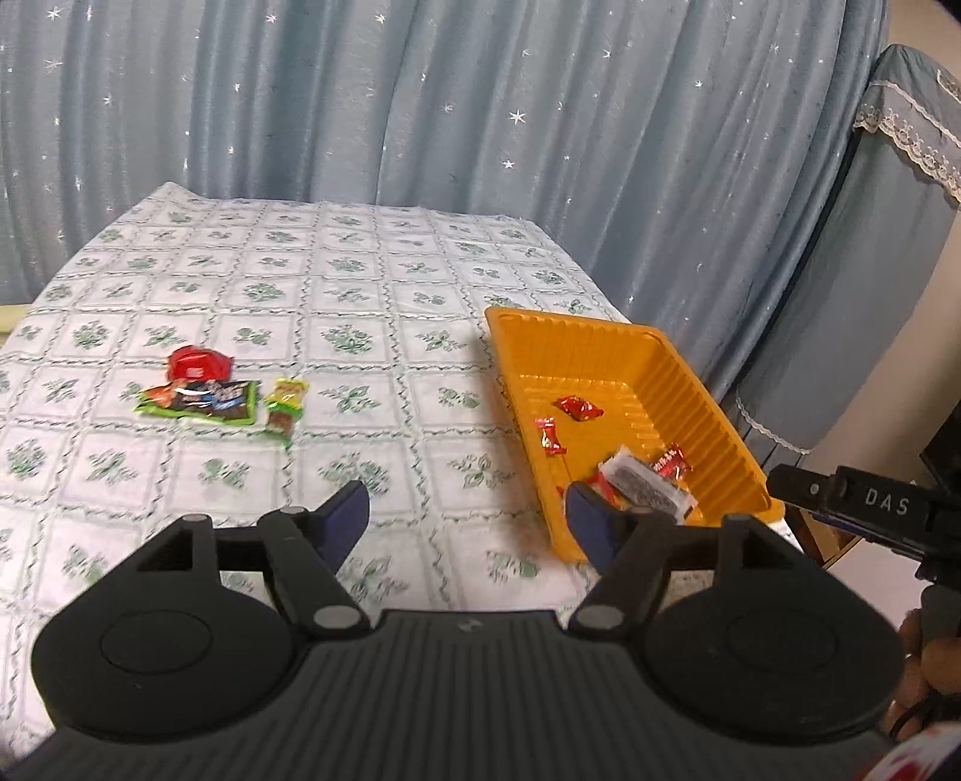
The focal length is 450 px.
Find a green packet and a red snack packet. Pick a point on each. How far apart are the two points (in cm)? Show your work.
Green packet: at (228, 402), depth ≈ 32.9 cm
Red snack packet: at (578, 408), depth ≈ 42.3 cm
Offset across the image ≈ 30.1 cm
Depth offset = 42.3 - 32.9 = 9.4 cm
Total distance = sqrt(offset across the image^2 + depth offset^2) = sqrt(30.1^2 + 9.4^2) = 31.5 cm
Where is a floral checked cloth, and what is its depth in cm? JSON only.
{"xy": [368, 302], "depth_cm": 51.0}
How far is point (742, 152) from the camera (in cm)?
96.6
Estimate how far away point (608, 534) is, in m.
0.106
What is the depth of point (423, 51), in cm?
63.8
